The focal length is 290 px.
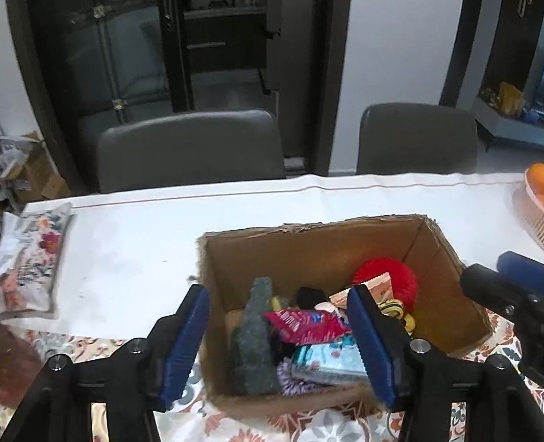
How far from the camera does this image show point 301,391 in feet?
0.779

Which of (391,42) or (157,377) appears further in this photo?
(391,42)

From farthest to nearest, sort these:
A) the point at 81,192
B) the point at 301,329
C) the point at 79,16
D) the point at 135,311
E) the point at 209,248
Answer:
the point at 81,192, the point at 79,16, the point at 135,311, the point at 209,248, the point at 301,329

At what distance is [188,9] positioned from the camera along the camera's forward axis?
2400 millimetres

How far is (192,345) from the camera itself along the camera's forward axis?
0.101 m

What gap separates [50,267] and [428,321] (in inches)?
21.05

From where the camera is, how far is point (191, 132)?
0.502 meters

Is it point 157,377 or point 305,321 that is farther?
point 305,321

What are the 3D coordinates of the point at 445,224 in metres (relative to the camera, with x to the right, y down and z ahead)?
(0.316, 0.008, 0.462)

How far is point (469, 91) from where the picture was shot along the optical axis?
2.094m

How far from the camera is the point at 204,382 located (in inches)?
6.43

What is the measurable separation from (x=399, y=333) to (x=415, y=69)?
1.456 metres

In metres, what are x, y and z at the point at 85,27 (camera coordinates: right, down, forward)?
(-0.878, -0.892, 0.907)

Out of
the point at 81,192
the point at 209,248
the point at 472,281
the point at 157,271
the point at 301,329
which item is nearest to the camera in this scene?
the point at 472,281

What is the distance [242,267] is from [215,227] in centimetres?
18.5

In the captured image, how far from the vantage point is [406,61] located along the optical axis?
3.635ft

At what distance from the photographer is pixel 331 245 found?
0.281 meters

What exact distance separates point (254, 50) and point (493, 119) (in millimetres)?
2435

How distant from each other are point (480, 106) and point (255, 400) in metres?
2.840

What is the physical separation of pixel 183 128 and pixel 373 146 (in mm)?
380

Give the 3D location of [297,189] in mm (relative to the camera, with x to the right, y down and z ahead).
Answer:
(46, -56, 518)

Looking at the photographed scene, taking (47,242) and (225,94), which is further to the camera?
(225,94)

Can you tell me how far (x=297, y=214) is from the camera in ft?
1.564
